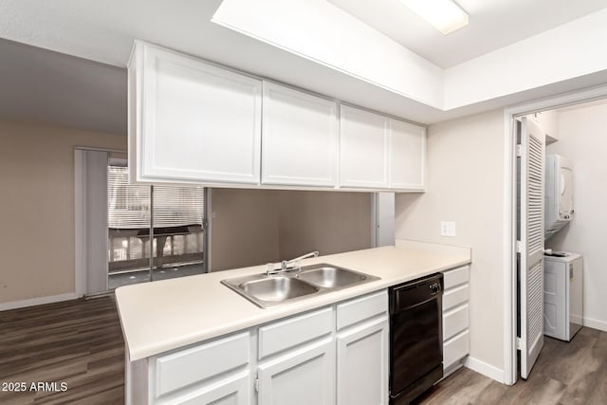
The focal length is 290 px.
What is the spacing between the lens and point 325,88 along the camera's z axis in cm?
183

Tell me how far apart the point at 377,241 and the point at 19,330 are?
4203 millimetres

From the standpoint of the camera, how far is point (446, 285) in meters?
2.12

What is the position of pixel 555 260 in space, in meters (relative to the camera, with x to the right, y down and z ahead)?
(2.48, 0.57, 2.85)

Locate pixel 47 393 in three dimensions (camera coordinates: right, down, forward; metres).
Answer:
(-1.82, 1.36, 2.07)

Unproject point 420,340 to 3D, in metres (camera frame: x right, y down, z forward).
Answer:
(0.76, 0.89, 1.87)

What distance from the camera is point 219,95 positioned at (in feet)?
4.95

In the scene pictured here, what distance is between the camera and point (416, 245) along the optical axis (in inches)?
108

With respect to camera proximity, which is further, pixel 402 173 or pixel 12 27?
pixel 402 173

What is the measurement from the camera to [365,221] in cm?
418

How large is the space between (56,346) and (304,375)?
9.02 feet

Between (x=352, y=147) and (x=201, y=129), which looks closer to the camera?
(x=201, y=129)

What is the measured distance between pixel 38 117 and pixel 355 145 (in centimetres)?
390

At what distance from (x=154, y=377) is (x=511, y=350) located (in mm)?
2418

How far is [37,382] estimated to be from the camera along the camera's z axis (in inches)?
86.0

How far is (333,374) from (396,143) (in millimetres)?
1771

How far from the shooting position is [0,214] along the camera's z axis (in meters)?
3.58

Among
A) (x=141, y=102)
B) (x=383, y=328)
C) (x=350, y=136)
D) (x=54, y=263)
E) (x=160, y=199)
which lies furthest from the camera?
(x=160, y=199)

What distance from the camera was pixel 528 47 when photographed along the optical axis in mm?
1826

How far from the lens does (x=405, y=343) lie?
5.90 ft

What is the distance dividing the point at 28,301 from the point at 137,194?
6.59ft

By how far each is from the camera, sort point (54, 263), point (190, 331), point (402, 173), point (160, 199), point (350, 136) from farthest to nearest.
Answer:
point (160, 199) > point (54, 263) > point (402, 173) > point (350, 136) > point (190, 331)

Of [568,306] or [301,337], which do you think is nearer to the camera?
[301,337]
